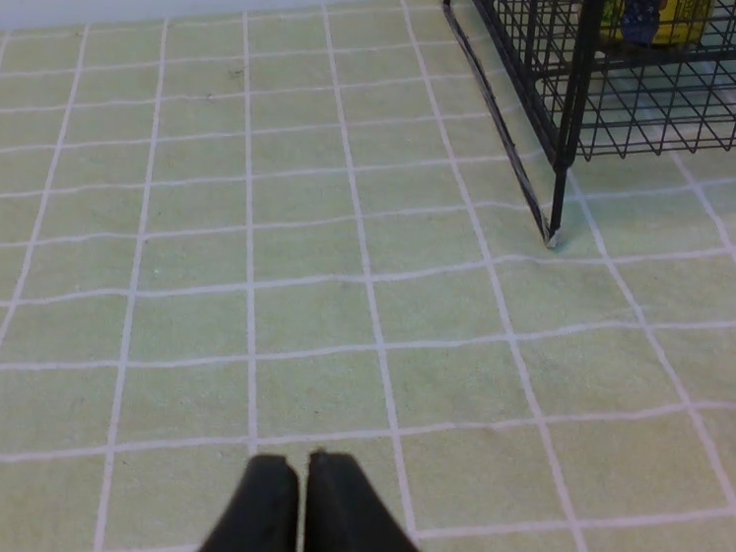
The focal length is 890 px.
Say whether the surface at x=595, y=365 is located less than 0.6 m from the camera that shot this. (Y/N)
Y
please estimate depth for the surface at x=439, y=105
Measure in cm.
approx. 46.4 cm
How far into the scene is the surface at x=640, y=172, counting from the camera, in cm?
approx. 41.6 cm
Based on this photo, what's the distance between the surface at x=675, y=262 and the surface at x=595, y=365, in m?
approx. 0.070 m
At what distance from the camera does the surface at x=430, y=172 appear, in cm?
approx. 41.7 cm
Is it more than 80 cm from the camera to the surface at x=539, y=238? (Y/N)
N
